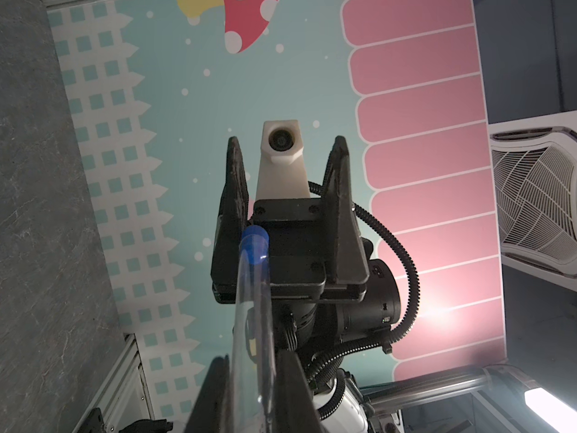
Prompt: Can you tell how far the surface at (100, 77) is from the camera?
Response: 62.8 centimetres

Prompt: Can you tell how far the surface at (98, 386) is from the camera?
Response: 53.8 centimetres

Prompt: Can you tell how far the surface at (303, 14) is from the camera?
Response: 69.0 centimetres

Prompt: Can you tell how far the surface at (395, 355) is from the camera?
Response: 83.9 centimetres

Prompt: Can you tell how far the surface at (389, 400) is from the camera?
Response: 82.1 centimetres

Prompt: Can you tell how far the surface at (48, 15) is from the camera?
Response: 58.9 centimetres

